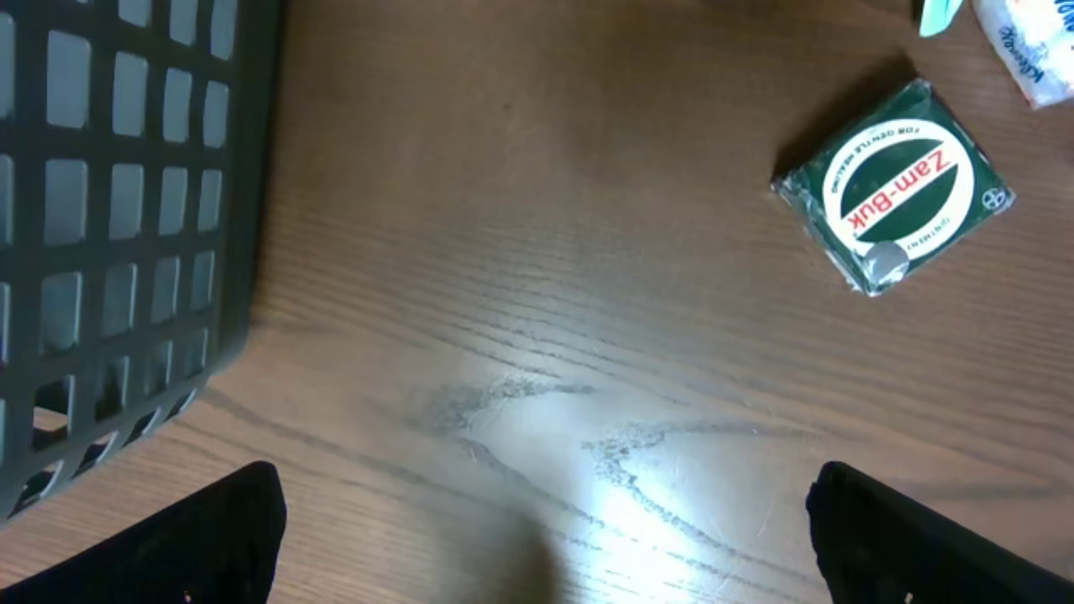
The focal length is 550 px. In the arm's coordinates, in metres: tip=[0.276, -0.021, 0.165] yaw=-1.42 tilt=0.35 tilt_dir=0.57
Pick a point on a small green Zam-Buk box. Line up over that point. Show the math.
Small green Zam-Buk box: at (900, 187)
Where the gripper would land: (592, 322)
Error right in the picture ≈ 0.123 m
Error up in the picture ≈ 0.064 m
Picture right, in the arm's axes = (cos(yaw), sin(yaw)) = (cos(-1.42), sin(-1.42)) = (0.150, -0.989)
Picture up, in the arm's axes = (-sin(yaw), cos(yaw)) = (0.989, 0.150)
Move = error right * picture right + error up * picture up = 0.123 * (0.150, -0.989) + 0.064 * (0.989, 0.150) = (0.082, -0.112) m
Goal = tip + move = (0.276, -0.021) + (0.082, -0.112) = (0.358, -0.133) m
Distance to move = sqrt(0.082^2 + (-0.112)^2) = 0.139 m
Lined up to begin with (within 0.02 m)? 0.139 >= 0.02, so no
